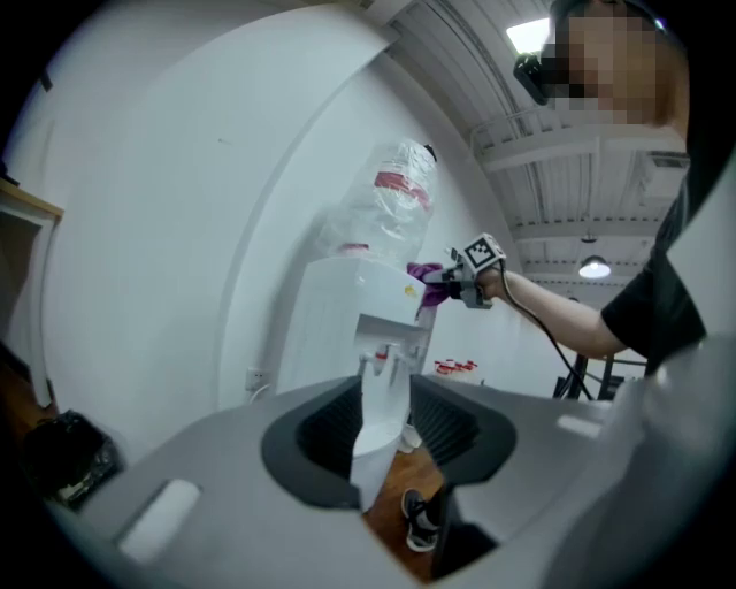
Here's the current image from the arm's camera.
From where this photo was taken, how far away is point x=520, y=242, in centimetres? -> That's 263.6 cm.
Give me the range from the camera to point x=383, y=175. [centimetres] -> Approximately 40.9 cm.
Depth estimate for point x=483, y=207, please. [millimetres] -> 1710 mm.
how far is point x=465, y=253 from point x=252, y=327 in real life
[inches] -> ~26.8 in
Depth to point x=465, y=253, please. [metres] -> Roughly 0.355 m.
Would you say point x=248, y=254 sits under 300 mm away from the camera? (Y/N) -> N
